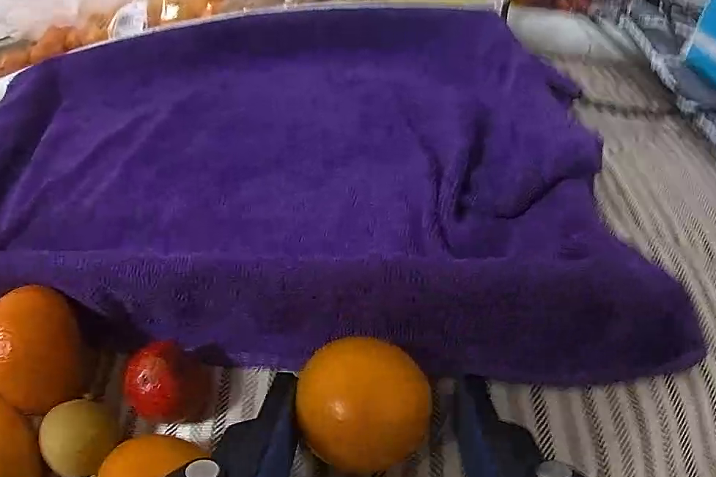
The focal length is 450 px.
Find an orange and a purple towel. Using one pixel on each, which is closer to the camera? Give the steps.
Orange: pixel (362, 403), depth ≈ 10.0 cm
Purple towel: pixel (259, 168), depth ≈ 19.1 cm
Depths: 10.0 < 19.1
Closer to the camera: orange
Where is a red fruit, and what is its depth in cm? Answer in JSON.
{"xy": [157, 377], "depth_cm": 11.3}
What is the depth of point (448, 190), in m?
0.165
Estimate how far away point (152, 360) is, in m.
0.115
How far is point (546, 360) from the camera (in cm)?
12.2
